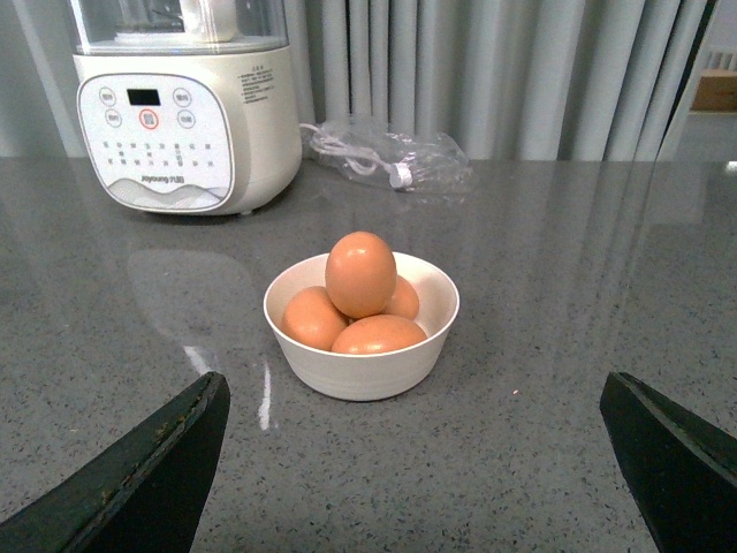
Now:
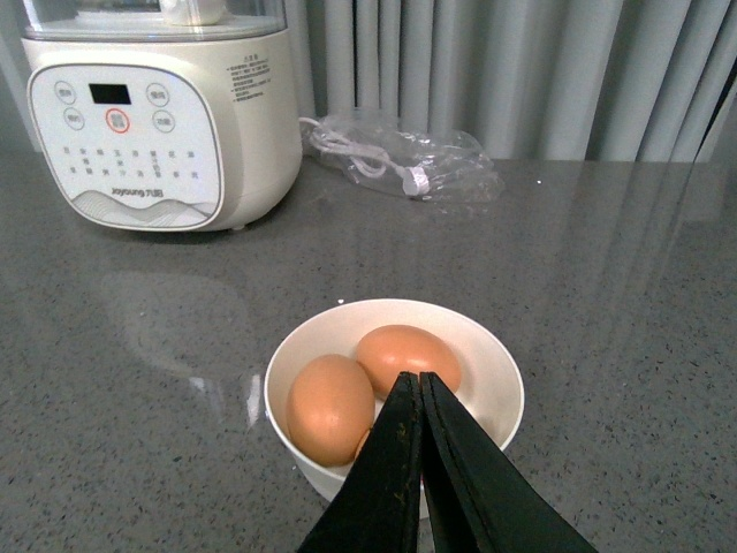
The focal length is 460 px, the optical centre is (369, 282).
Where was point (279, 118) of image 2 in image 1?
[281, 118]
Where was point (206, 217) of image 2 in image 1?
[219, 199]
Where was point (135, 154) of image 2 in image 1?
[162, 147]
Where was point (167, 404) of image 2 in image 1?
[189, 333]
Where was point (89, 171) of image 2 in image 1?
[123, 161]
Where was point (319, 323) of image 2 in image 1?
[310, 263]
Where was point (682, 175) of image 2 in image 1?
[641, 171]
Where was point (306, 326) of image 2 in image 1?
[298, 266]
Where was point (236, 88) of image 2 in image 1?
[245, 92]
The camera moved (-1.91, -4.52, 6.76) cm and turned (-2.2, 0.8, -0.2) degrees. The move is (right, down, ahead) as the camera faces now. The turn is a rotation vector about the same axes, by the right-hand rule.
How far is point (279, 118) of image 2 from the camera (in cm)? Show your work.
In image 1: (281, 118)
Lens distortion: small
Corrected for the turn = (281, 118) rotated by (2.2, -0.8, 0.2) degrees = (274, 97)
Parallax in y = 97 - 118 = -21 px
Pixels from centre = 97 - 282 = -185 px
Depth = (focal length × move down - pixels from centre × move ahead) / parallax = (460 × (-4.52) - (-185) × 6.76) / (-21) = (-2079.2 - (-1250.6)) / (-21) = -828.6 / (-21) = 39.5 cm
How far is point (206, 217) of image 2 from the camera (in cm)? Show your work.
In image 1: (219, 199)
Lens distortion: small
Corrected for the turn = (219, 199) rotated by (2.2, -0.8, 0.2) degrees = (211, 180)
Parallax in y = 180 - 217 = -37 px
Pixels from centre = 180 - 282 = -102 px
Depth = (focal length × move down - pixels from centre × move ahead) / parallax = (460 × (-4.52) - (-102) × 6.76) / (-37) = (-2079.2 - (-689.52)) / (-37) = -1389.68 / (-37) = 37.6 cm
